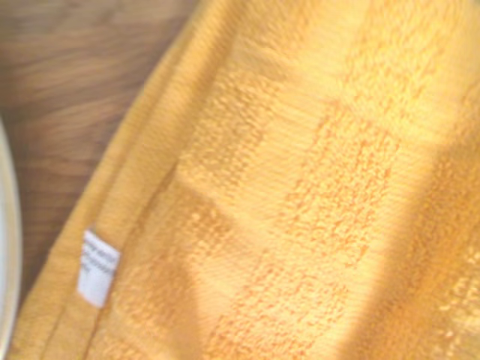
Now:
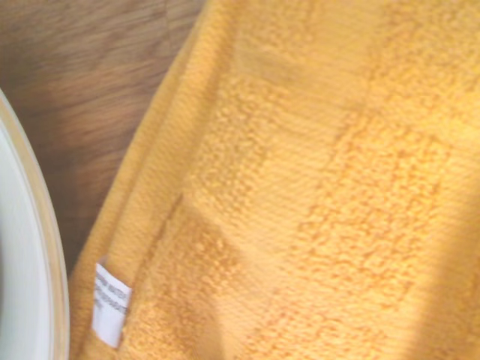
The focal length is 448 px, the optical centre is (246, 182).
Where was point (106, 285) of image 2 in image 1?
moved
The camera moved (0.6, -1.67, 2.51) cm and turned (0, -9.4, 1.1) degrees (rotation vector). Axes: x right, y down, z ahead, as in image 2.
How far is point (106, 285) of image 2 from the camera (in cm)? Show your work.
Match in image 1: it moved, so can't triangulate
Estimated depth: about 15.2 cm
